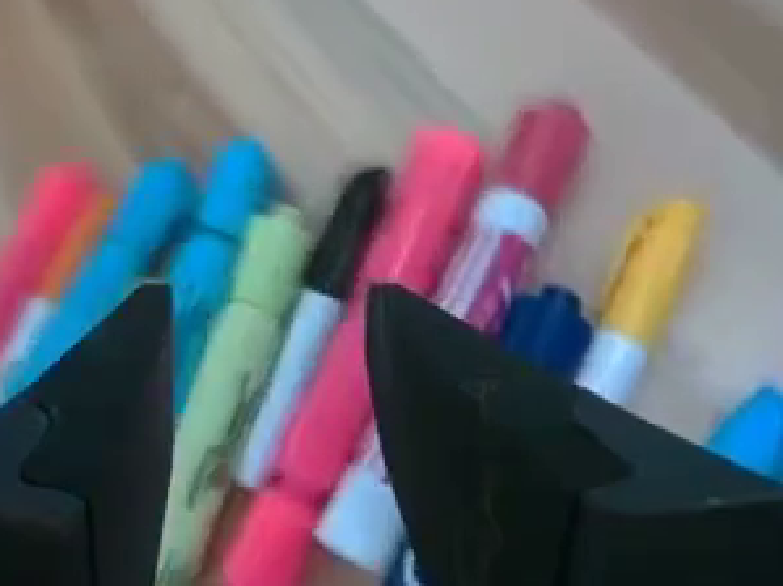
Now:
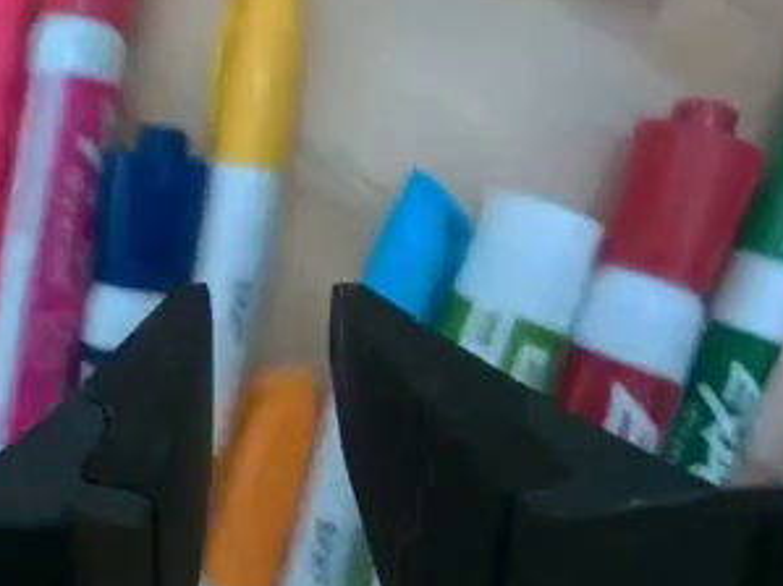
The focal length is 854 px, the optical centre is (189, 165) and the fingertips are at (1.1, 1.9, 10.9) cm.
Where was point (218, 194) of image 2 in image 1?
[597, 352]
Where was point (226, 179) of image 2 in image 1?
[605, 342]
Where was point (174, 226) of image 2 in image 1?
[557, 363]
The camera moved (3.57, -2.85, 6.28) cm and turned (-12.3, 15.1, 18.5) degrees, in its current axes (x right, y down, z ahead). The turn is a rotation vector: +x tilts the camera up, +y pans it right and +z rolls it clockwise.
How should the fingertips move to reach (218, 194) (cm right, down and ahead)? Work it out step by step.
Match in image 1: (597, 352)
Lens distortion: small
Without the rotation = (597, 352) rotated by (12.3, -15.1, -18.5) degrees = (352, 69)
Disparity in x = 352 - 218 = 134 px
Pixels from centre = 352 - 189 = 163 px
Depth = (focal length * move right - pixels from centre * move ahead) / disparity = (854 * 3.57 - 163 * 6.28) / 134 = (3048.78 - 1023.64) / 134 = 2025.14 / 134 = 15.1 cm
Right of the camera = (x - centre x) * depth / focal length = (218 - 189) * 15.1 / 854 = 0.5 cm
Down from the camera = (y - centre y) * depth / focal length = (194 - 165) * 15.1 / 854 = 0.5 cm
Offset = (right, down, depth) - fingertips = (0.5, 0.5, 15.1) - (1.1, 1.9, 10.9) = (-0.6, -1.4, 4.2) cm
Would closing now pinch that exact spot? no
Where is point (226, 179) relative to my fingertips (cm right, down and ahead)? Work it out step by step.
Match in image 1: (605, 342)
Lens distortion: small
Without the rotation = (605, 342) rotated by (12.3, -15.1, -18.5) degrees = (357, 58)
Disparity in x = 357 - 226 = 131 px
Pixels from centre = 357 - 189 = 168 px
Depth = (focal length * move right - pixels from centre * move ahead) / disparity = (854 * 3.57 - 168 * 6.28) / 131 = (3048.78 - 1055.04) / 131 = 1993.74 / 131 = 15.2 cm
Right of the camera = (x - centre x) * depth / focal length = (226 - 189) * 15.2 / 854 = 0.7 cm
Down from the camera = (y - centre y) * depth / focal length = (179 - 165) * 15.2 / 854 = 0.2 cm
Offset = (right, down, depth) - fingertips = (0.7, 0.2, 15.2) - (1.1, 1.9, 10.9) = (-0.4, -1.7, 4.3) cm
Would closing now pinch that exact spot? no
